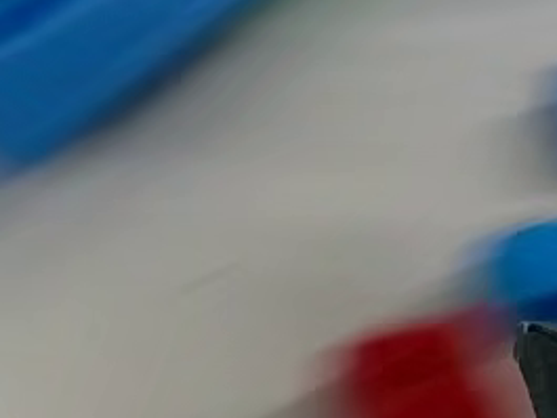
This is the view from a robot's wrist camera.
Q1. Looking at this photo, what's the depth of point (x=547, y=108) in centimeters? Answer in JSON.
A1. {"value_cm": 27.7}

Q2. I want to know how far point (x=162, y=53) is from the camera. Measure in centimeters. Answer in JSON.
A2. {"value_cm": 23.6}

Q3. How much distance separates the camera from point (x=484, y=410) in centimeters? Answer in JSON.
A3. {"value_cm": 16.5}

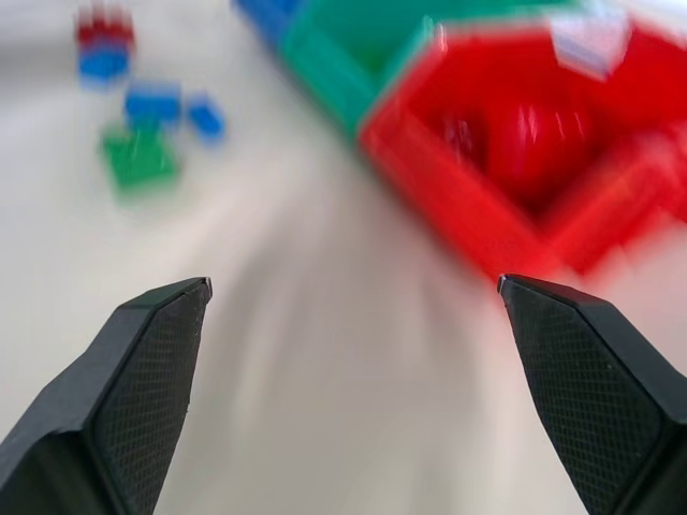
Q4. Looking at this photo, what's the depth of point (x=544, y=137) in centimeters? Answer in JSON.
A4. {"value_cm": 18.5}

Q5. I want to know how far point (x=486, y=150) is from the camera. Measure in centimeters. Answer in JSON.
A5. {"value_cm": 20.1}

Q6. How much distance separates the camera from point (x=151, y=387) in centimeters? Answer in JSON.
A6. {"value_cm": 6.9}

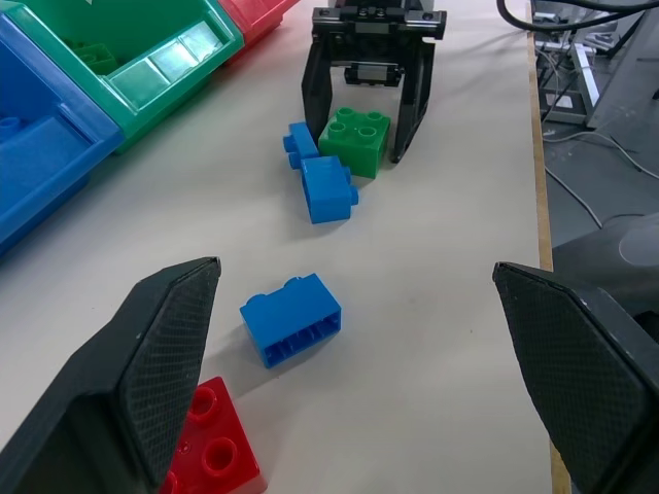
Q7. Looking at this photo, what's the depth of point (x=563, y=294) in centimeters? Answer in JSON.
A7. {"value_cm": 7.5}

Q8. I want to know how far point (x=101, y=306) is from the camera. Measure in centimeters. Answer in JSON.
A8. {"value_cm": 16.5}

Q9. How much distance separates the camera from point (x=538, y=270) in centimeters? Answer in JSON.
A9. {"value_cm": 9.3}

